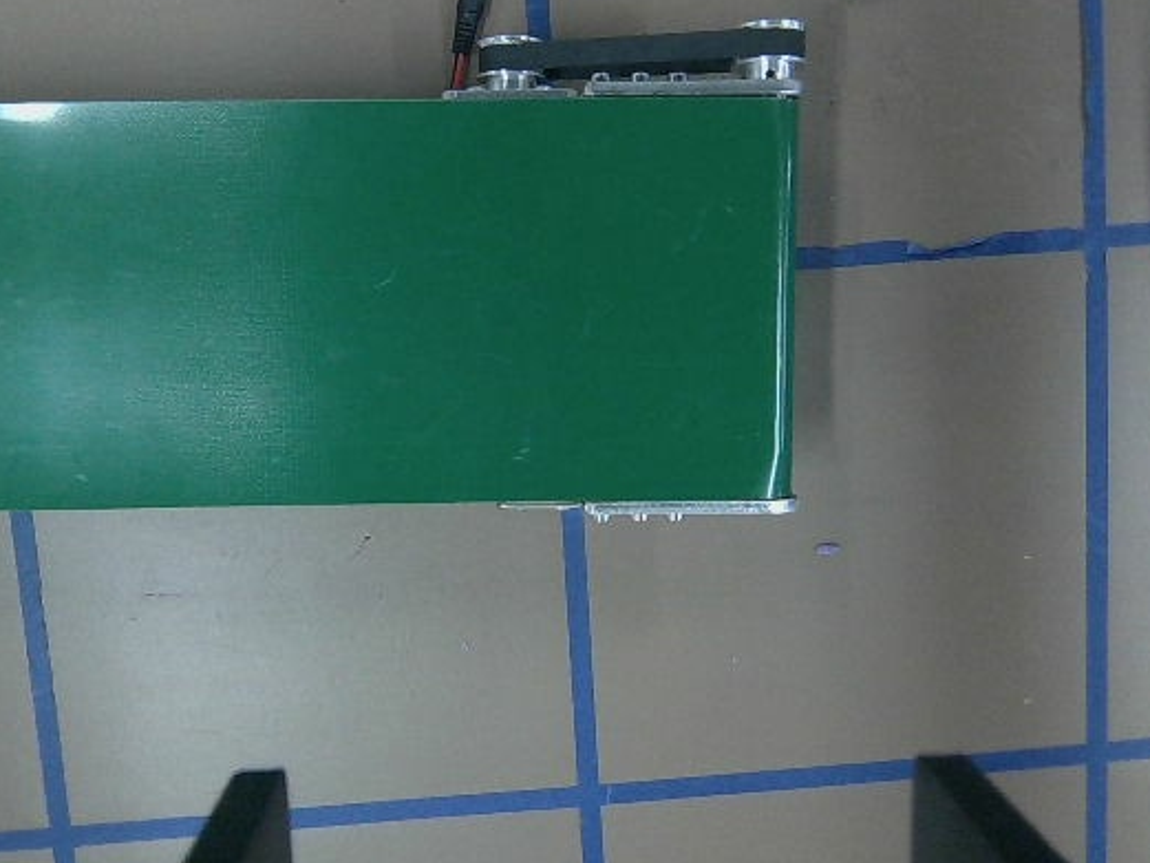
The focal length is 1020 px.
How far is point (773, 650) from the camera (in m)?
0.47
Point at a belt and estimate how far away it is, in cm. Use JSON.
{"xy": [292, 296], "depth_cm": 37.5}
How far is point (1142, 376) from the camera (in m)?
0.46
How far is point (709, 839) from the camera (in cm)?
47.7
